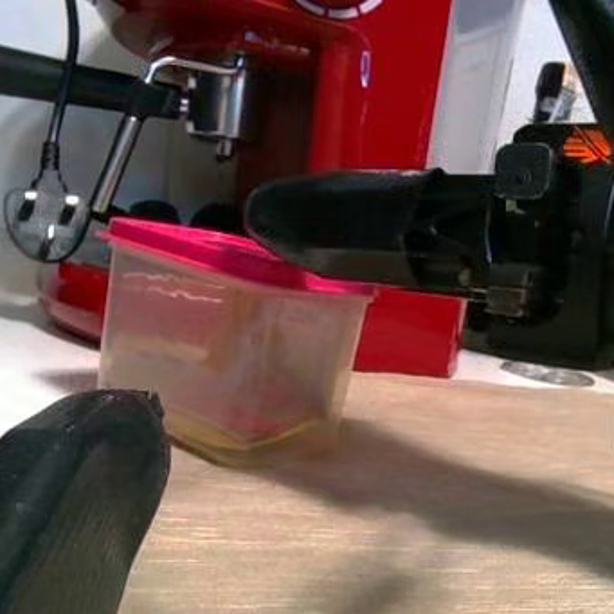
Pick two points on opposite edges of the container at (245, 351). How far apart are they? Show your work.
True span ≈ 9.7 cm
Edges: (105, 310), (349, 382)
Apparent span = sqrt((349 - 105)^2 + (382 - 310)^2) = 254 px
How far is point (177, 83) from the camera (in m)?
0.463
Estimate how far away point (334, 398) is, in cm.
27.5
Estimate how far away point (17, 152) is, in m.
0.579
